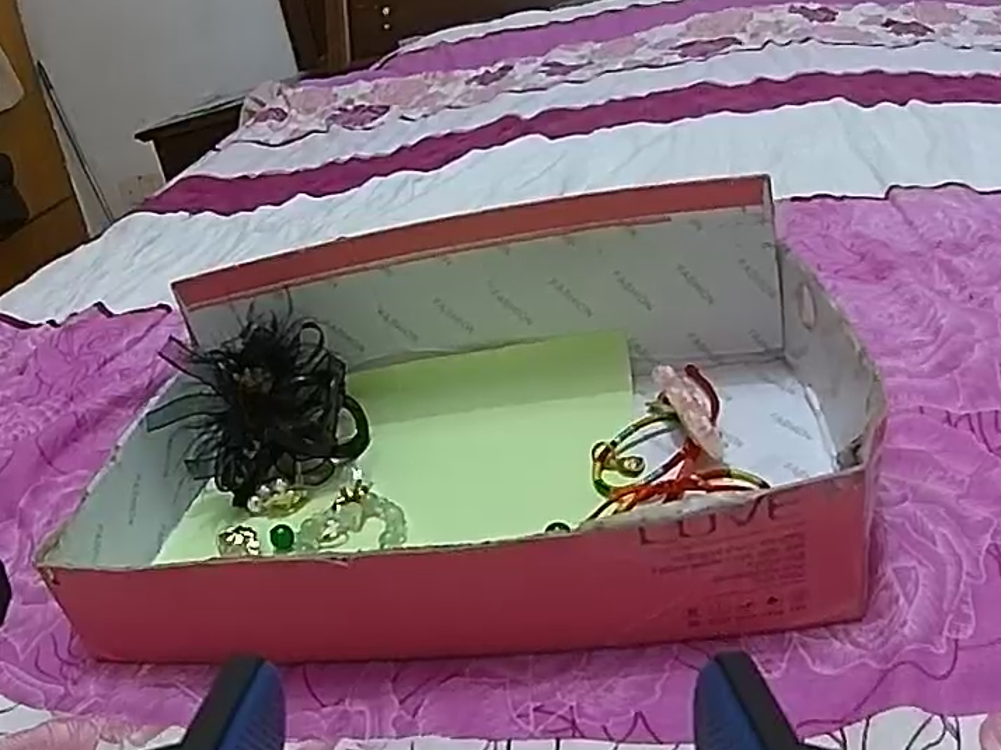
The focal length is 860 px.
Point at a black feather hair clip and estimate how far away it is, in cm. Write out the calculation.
Location: (268, 405)
Edge pixels: (231, 340), (275, 486)
Apparent span = sqrt((275 - 231)**2 + (486 - 340)**2) = 152 px
True span ~ 6.8 cm
Depth = focal length * true span / apparent span = 860 * 6.8 / 152 = 38.5 cm
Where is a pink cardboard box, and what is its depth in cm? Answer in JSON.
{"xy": [689, 265], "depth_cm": 33.8}
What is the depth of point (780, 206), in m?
0.520
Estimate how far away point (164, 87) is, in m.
2.120
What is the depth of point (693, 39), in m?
1.179
